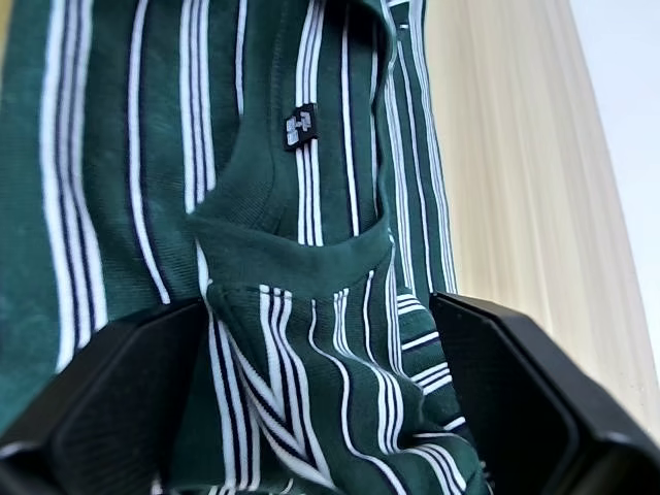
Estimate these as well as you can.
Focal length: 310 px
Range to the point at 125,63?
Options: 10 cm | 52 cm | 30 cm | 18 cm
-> 10 cm
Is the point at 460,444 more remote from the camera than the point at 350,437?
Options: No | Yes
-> Yes
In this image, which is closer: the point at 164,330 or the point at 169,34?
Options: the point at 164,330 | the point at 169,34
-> the point at 164,330
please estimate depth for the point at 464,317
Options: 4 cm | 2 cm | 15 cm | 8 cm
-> 8 cm
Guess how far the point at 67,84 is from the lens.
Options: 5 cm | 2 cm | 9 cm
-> 9 cm
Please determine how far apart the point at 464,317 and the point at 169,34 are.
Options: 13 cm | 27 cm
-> 13 cm
